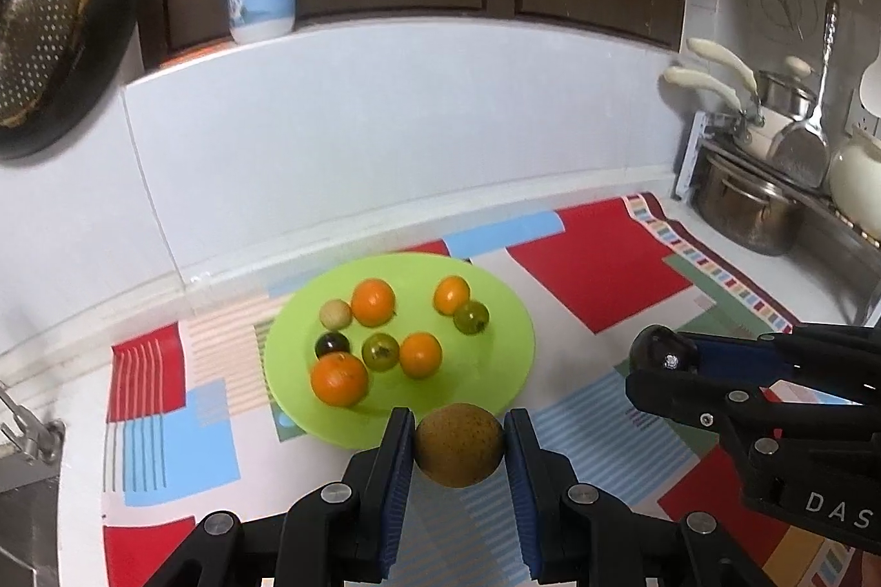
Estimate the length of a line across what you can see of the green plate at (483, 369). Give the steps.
True size ≈ 21.8 cm
Opposite edges: (266, 379), (527, 311)
Apparent size = √((527 − 266)² + (379 − 311)²) = 270 px
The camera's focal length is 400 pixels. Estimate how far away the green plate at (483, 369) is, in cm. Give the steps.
Distance = focal length × true size / apparent size = 400 × 21.8 / 270 = 32.3 cm
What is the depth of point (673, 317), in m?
0.362
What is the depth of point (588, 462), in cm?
24.9
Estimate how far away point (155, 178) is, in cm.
24.7
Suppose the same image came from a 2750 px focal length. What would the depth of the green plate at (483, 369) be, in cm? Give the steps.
Distance = focal length × true size / apparent size = 2750 × 21.8 / 270 = 222.0 cm
